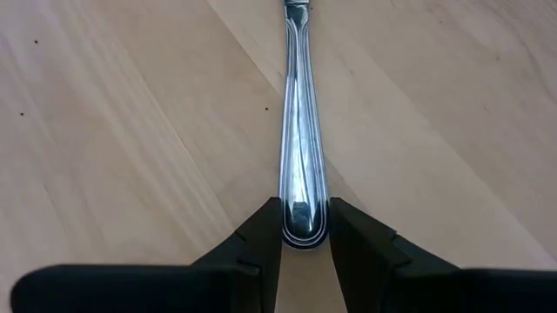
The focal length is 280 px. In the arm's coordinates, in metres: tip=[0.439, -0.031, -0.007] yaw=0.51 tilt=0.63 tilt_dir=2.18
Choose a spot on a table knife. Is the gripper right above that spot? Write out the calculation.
Table knife: pixel (302, 130)
Where the gripper would land: (306, 206)
Error right in the image ~ -0.001 m
Error up in the image ~ 0.029 m
Image right, in the arm's axes = (cos(yaw), sin(yaw)) = (cos(0.51), sin(0.51)) = (0.873, 0.488)
Image up, in the arm's axes = (-sin(yaw), cos(yaw)) = (-0.488, 0.873)
Move = error right * image right + error up * image up = -0.001 * (0.873, 0.488) + 0.029 * (-0.488, 0.873) = (-0.015, 0.025) m
Goal = tip + move = (0.439, -0.031) + (-0.015, 0.025) = (0.424, -0.006) m
Length of the move = sqrt((-0.015)**2 + 0.025**2) = 0.029 m
Lined up (within 0.02 m)? 0.029 >= 0.02, so no
